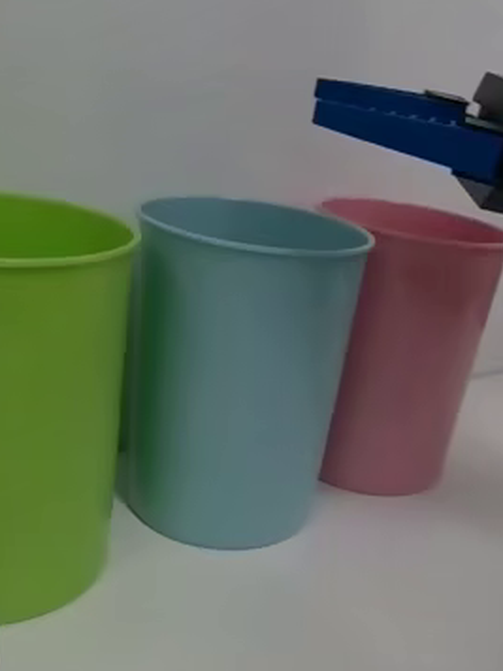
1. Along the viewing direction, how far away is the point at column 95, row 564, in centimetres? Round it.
45 centimetres
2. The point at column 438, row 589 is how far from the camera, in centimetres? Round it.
48 centimetres
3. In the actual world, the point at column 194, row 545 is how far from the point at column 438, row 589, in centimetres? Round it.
17 centimetres
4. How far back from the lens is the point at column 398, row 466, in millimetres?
590 millimetres
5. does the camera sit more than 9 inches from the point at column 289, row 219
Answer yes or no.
yes
